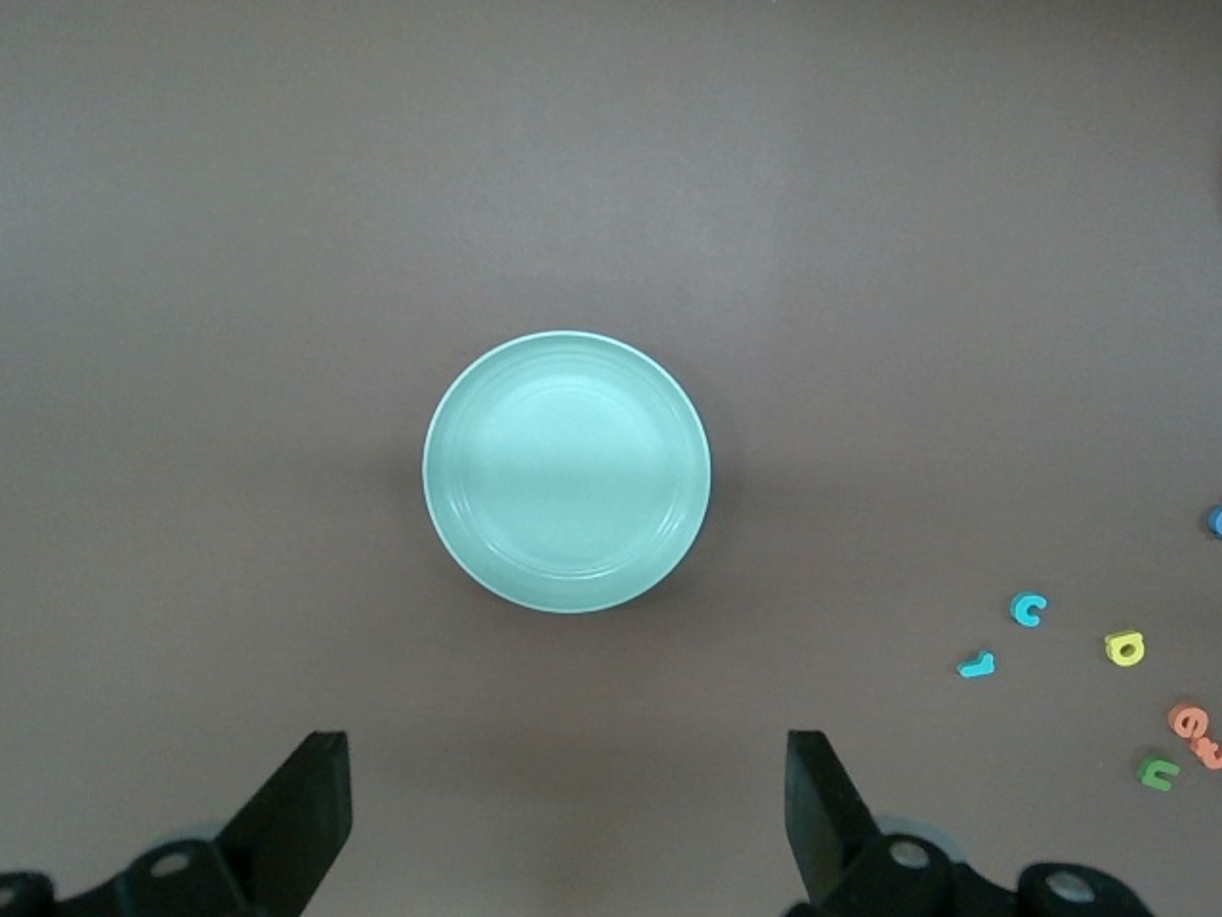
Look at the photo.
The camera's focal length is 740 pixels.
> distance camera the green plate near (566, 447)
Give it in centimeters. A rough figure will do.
Around 53 centimeters.
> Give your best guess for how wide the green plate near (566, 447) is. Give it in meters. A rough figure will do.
Around 0.20 meters.
